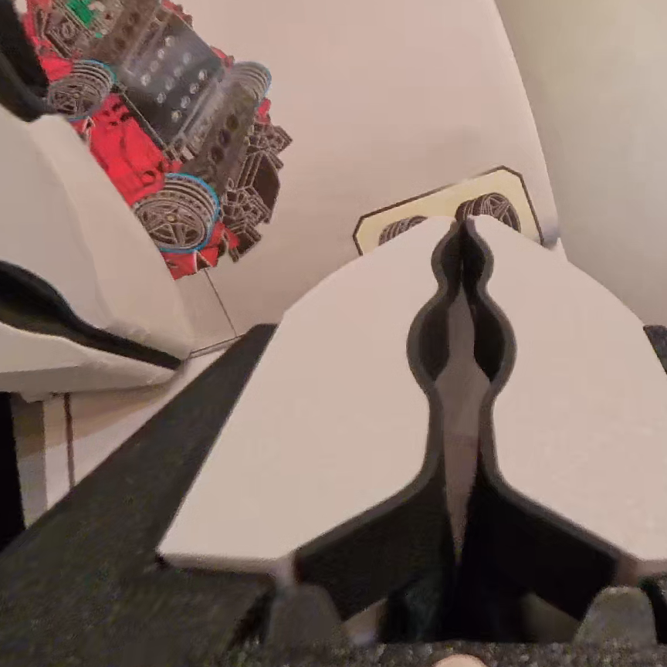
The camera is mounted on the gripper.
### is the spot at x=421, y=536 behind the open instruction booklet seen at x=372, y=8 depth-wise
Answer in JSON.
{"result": false}

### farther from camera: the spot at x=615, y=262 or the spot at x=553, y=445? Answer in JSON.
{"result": "spot at x=615, y=262"}

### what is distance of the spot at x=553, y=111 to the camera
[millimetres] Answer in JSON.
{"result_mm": 148}

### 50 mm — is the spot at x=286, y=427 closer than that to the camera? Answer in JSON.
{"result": false}

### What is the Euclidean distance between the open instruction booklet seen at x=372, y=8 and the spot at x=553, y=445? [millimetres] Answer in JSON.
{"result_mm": 138}

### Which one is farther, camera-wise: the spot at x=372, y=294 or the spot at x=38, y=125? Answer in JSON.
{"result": "spot at x=38, y=125"}

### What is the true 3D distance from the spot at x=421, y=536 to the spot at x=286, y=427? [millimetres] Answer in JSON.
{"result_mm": 22}

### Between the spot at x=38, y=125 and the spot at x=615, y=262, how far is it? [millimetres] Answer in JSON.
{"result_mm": 122}

